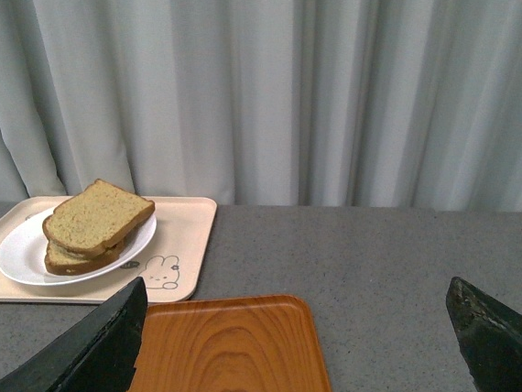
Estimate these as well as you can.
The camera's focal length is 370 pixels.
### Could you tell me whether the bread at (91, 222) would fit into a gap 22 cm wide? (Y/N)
Y.

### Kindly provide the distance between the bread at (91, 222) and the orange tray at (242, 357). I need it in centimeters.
28.9 cm.

